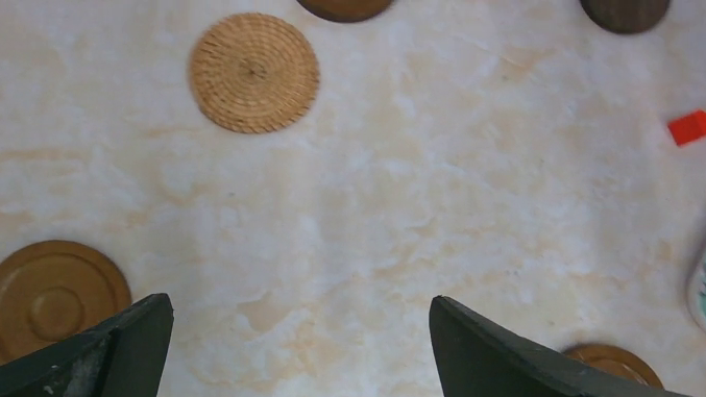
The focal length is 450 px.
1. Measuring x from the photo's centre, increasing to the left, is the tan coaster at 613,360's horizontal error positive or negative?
negative
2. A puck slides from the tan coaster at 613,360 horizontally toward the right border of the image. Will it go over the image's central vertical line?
no
